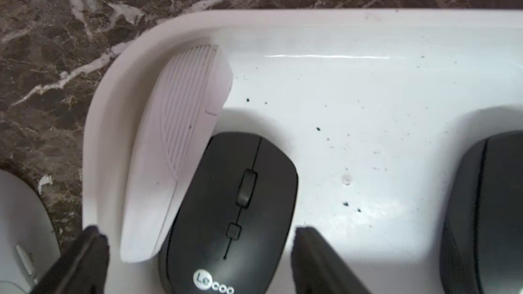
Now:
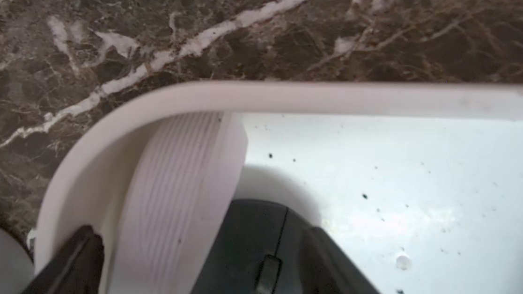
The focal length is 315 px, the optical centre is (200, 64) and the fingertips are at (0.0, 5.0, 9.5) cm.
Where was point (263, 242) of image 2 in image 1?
[243, 161]
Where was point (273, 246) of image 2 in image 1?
[251, 162]
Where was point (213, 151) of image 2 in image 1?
[212, 68]
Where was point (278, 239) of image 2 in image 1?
[255, 156]
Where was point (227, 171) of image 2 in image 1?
[220, 89]
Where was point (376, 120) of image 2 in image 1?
[324, 66]
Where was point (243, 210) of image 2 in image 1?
[226, 140]
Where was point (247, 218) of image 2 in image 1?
[229, 145]
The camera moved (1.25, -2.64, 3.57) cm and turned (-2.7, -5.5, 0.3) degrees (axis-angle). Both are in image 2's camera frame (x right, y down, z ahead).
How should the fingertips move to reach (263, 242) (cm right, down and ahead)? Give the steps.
Same point in image 1: (243, 161)
Lens distortion: small
With the camera's turn undone = (243, 161) rotated by (2.7, 5.5, -0.3) degrees = (274, 146)
Shift in y = 146 - 242 = -96 px
Pixels from centre = 146 - 64 = 82 px
Depth = (focal length × move down - pixels from centre × move ahead) / shift = (315 × (-2.64) - 82 × 3.57) / (-96) = (-831.6 - 292.74) / (-96) = -1124.34 / (-96) = 11.7 cm
Right of the camera ≈ 2.4 cm
Down from the camera ≈ 6.2 cm
From the fingertips = (right, down, depth) - fingertips = (2.4, 6.2, 11.7) - (0.0, 5.0, 9.5) = (2.4, 1.2, 2.2) cm
If I closed now, would that point be between the fingertips? no
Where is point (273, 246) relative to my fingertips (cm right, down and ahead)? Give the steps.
Same point in image 1: (251, 162)
Lens distortion: small
With the camera's turn undone = (251, 162) rotated by (2.7, 5.5, -0.3) degrees = (282, 147)
Shift in y = 147 - 246 = -99 px
Pixels from centre = 147 - 64 = 83 px
Depth = (focal length × move down - pixels from centre × move ahead) / shift = (315 × (-2.64) - 83 × 3.57) / (-99) = (-831.6 - 296.31) / (-99) = -1127.91 / (-99) = 11.4 cm
Right of the camera ≈ 2.7 cm
Down from the camera ≈ 6.1 cm
From the fingertips = (right, down, depth) - fingertips = (2.7, 6.1, 11.4) - (0.0, 5.0, 9.5) = (2.7, 1.1, 1.9) cm
If I closed now, would that point be between the fingertips? no
